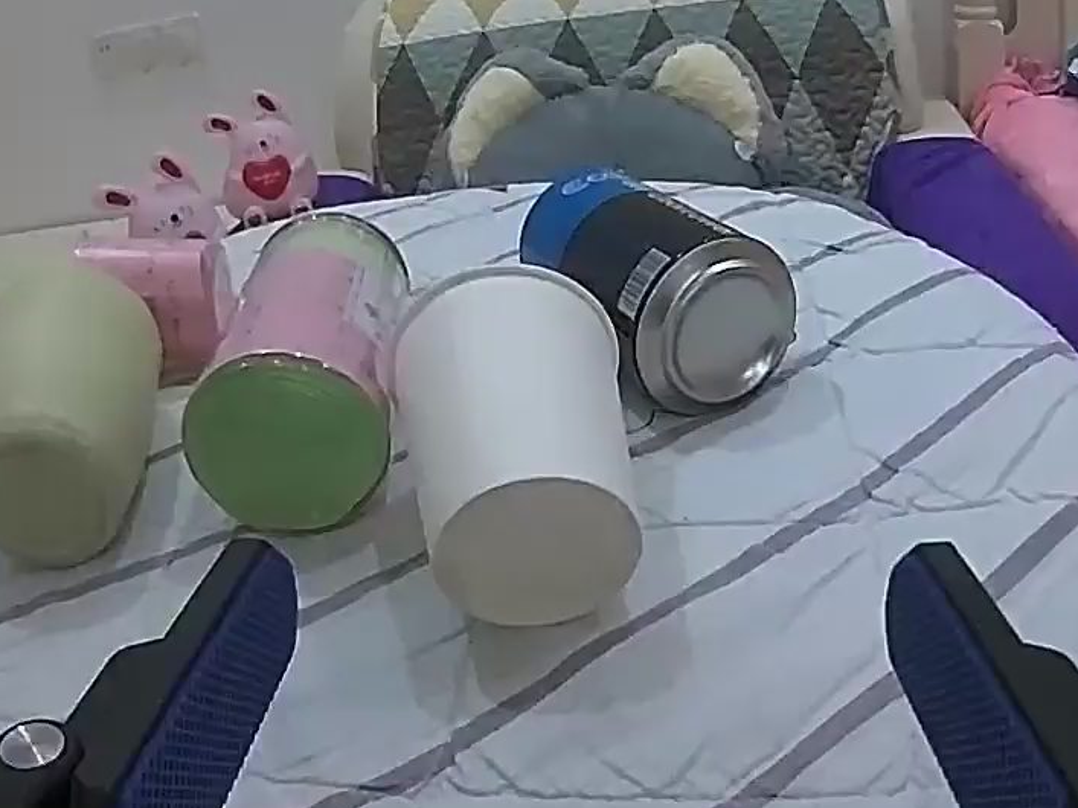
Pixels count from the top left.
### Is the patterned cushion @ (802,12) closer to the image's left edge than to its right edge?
no

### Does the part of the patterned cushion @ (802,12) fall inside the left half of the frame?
no

